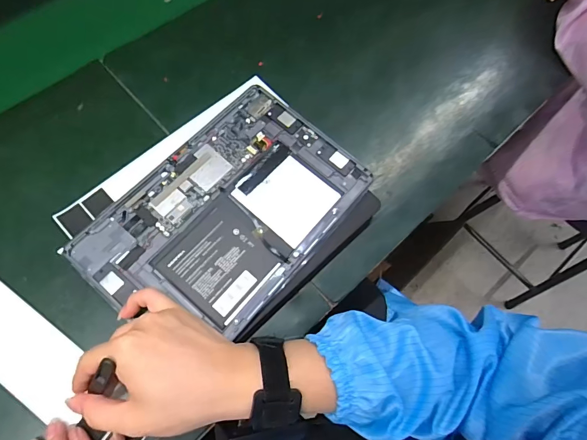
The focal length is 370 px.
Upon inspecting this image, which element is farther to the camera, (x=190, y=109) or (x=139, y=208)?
(x=190, y=109)

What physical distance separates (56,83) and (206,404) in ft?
1.28

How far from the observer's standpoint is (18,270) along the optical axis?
13.71 inches

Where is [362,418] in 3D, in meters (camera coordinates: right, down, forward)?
(0.055, 0.157, 0.295)

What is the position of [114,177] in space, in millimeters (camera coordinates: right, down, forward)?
(-186, -45, 388)

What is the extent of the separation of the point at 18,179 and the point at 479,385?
0.47m

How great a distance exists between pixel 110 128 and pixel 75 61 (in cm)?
10.6

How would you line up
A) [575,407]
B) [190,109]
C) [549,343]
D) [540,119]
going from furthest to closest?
1. [540,119]
2. [190,109]
3. [549,343]
4. [575,407]

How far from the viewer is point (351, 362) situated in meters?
0.28

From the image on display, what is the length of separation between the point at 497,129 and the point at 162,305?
1.366 feet

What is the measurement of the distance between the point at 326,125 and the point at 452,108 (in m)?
0.16

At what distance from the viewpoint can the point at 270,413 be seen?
0.858 ft

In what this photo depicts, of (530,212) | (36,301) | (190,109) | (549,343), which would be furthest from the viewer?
(530,212)

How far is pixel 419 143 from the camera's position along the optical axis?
427 mm

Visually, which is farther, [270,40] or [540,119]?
[540,119]

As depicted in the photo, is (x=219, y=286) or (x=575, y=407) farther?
(x=219, y=286)

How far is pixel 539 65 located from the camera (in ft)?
1.60

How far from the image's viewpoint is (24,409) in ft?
1.01

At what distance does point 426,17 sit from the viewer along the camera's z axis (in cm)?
51.5

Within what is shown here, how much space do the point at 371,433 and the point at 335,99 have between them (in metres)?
0.35

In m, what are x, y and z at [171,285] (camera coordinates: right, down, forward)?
(-0.108, 0.059, 0.332)

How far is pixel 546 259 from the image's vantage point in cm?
116.0

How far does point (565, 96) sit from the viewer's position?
641 mm
